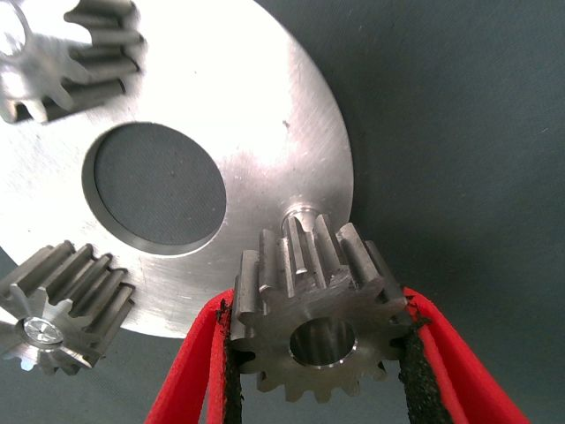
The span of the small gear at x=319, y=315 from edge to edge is 4 centimeters.
